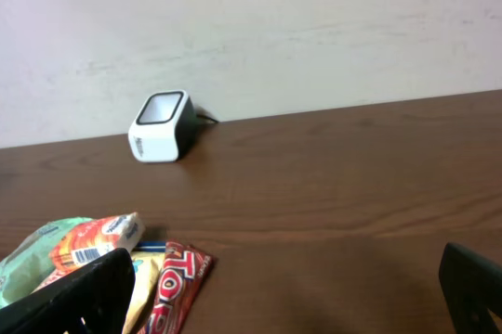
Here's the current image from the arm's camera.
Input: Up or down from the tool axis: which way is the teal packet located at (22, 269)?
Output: Down.
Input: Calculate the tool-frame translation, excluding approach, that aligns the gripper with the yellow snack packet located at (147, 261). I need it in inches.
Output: Left: 5.2 inches, down: 5.3 inches.
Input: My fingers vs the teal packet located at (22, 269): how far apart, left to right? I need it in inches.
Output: Left: 10.0 inches.
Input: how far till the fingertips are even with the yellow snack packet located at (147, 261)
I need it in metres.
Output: 0.153 metres.
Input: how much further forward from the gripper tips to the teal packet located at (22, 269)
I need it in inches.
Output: 5.9 inches.
